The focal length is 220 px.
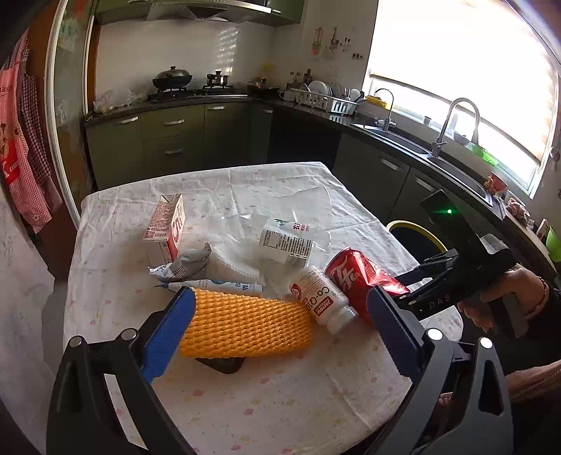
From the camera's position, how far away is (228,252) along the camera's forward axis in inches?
10.80

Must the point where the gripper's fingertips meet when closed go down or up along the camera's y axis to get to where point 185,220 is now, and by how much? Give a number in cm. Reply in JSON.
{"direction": "up", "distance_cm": 5.3}

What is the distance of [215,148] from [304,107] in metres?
0.721

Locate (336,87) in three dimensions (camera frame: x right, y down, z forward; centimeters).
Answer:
(44.7, -111.8, 137.0)

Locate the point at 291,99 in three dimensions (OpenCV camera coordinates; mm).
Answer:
(98, -1027, 1457)

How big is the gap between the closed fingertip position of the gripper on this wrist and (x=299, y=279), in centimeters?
11.8

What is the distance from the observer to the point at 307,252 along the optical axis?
0.880ft

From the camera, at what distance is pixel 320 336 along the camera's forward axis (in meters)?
0.230

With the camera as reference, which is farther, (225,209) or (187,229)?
(225,209)

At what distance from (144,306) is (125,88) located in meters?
1.774

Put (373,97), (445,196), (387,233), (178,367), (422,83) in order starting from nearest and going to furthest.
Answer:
1. (445,196)
2. (178,367)
3. (387,233)
4. (422,83)
5. (373,97)

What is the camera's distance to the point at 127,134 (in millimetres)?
1041

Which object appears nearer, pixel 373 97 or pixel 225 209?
pixel 225 209

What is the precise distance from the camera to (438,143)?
0.853m

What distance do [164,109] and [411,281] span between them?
153.6 centimetres

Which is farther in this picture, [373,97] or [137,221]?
[373,97]

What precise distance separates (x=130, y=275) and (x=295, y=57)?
208.2cm

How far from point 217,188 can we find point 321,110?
116.0 cm

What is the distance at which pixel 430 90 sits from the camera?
0.920 m

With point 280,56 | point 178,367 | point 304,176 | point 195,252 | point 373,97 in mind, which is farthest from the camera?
point 280,56

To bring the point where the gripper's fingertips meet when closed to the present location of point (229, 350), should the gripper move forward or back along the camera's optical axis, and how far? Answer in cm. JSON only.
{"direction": "forward", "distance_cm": 3.4}

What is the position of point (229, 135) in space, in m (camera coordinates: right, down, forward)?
(-0.379, -0.729, 1.513)

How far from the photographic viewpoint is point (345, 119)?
1.125 metres

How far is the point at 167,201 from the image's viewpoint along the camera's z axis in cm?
30.7

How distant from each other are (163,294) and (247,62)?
7.189 ft

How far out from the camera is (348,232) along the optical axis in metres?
0.393

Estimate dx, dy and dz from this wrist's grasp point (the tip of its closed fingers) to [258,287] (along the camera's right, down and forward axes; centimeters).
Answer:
(-2.2, 2.9, 10.8)
